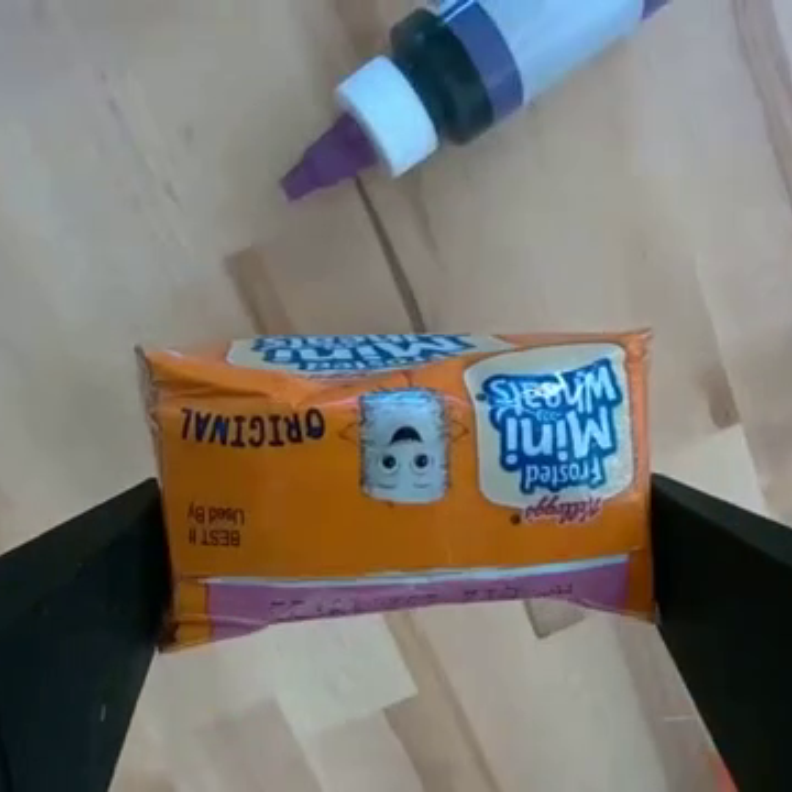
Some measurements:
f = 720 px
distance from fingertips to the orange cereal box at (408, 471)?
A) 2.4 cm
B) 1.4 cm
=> A) 2.4 cm
